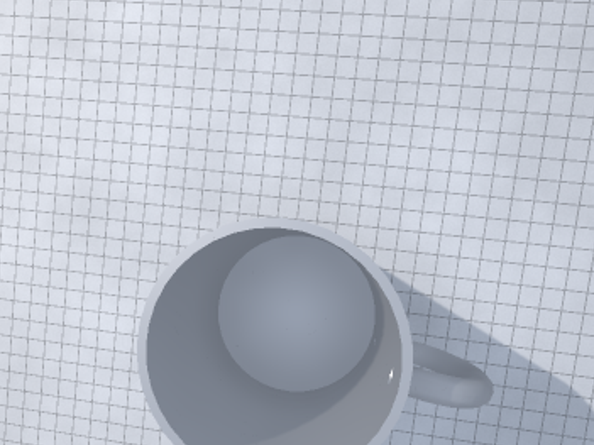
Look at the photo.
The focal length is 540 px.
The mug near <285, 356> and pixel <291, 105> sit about 123 millimetres from each other.
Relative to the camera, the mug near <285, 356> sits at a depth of 263 millimetres.
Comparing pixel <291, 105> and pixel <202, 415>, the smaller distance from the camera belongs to pixel <202, 415>.
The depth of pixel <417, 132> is 269 millimetres.
